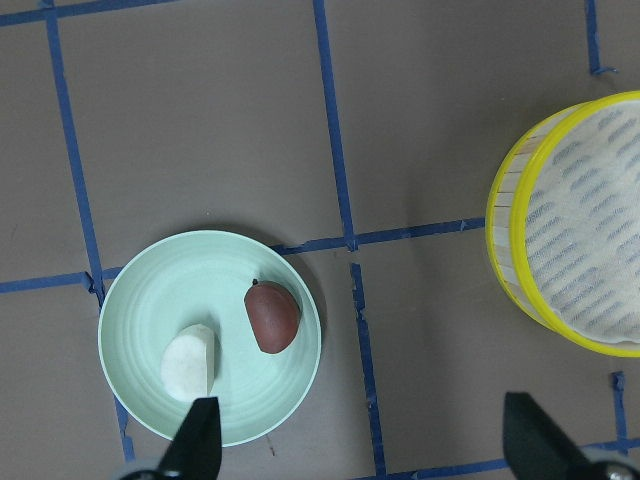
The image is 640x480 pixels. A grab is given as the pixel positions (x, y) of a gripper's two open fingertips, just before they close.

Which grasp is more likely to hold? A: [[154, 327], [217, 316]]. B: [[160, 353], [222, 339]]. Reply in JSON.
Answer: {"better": "B", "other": "slips"}

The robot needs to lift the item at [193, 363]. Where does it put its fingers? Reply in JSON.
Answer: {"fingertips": [[158, 356], [226, 357]]}

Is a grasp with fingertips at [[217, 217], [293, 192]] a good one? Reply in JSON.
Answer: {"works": false, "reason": "finger_hits_object"}

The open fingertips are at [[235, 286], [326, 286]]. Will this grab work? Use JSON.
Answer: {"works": true}

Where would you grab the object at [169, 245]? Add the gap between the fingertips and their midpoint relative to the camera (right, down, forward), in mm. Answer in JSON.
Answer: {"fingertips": [[237, 310], [332, 329]], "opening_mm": 90, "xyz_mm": [-34, 73, 431]}

